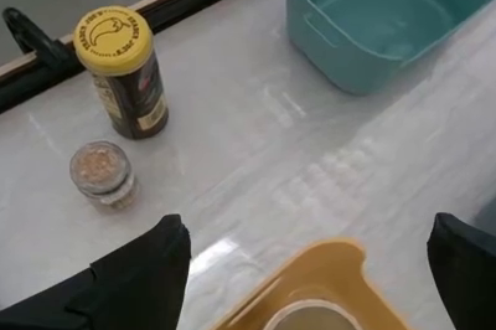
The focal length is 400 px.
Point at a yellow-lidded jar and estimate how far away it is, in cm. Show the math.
Position in the image: (112, 39)
Opposite edges: (95, 86), (155, 56)
Size in the image = √((155 − 95)² + (86 − 56)²) = 67 px
Real size ≈ 4.8 cm
Depth = focal length × real size / size in the image = 400 × 4.8 / 67 = 28.7 cm
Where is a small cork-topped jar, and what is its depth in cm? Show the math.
Position in the image: (101, 173)
Opposite edges: (87, 143), (120, 209)
Size in the image = √((120 − 87)² + (209 − 143)²) = 74 px
Real size ≈ 5.7 cm
Depth = focal length × real size / size in the image = 400 × 5.7 / 74 = 30.8 cm
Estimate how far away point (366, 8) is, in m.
0.450
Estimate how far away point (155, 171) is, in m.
0.344
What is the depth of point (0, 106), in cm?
34.2
